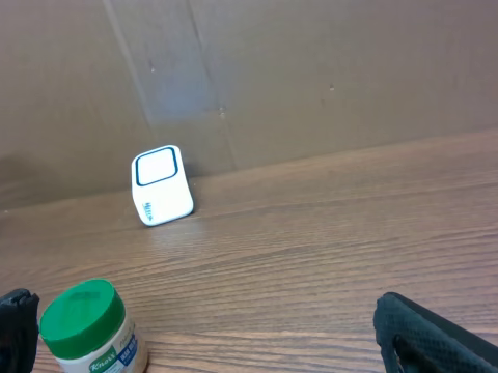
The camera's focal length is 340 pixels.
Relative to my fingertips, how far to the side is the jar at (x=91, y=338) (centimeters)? 9.5 centimeters left
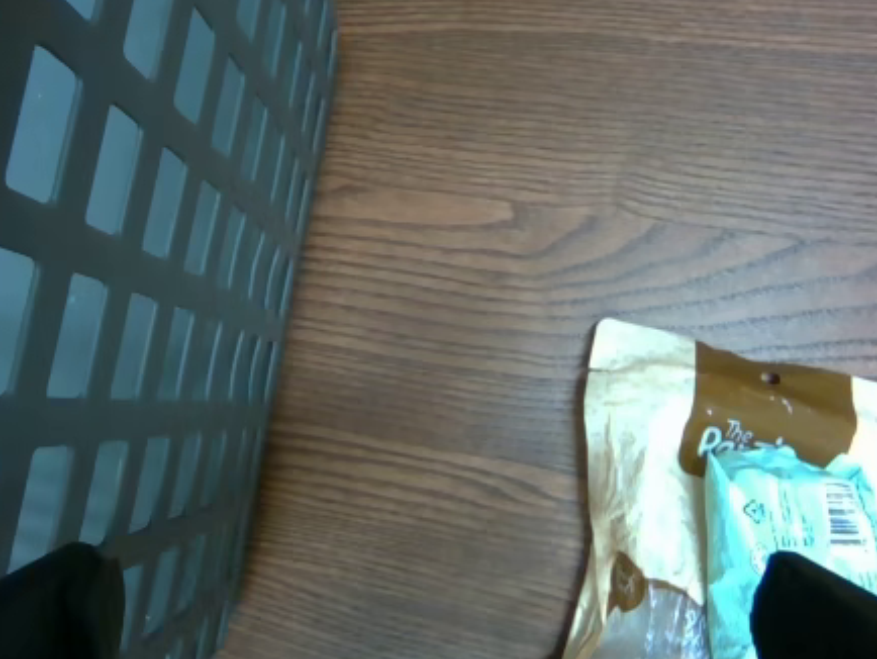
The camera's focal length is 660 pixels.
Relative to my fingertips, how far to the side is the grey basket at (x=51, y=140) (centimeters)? 6.8 centimeters left
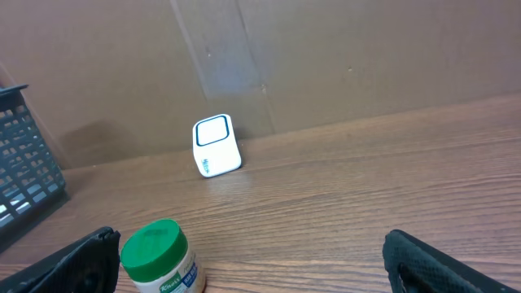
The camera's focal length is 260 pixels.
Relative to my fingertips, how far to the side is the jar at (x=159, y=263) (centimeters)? 9.6 centimeters left
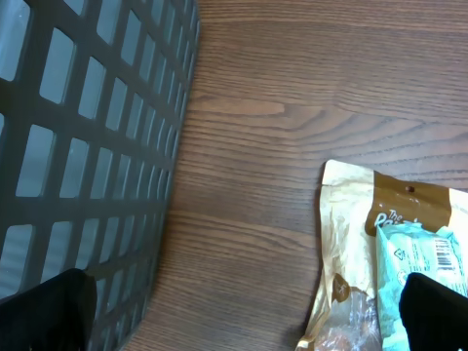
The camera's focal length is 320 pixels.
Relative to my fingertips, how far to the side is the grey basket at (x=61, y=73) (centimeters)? 6.8 centimeters left
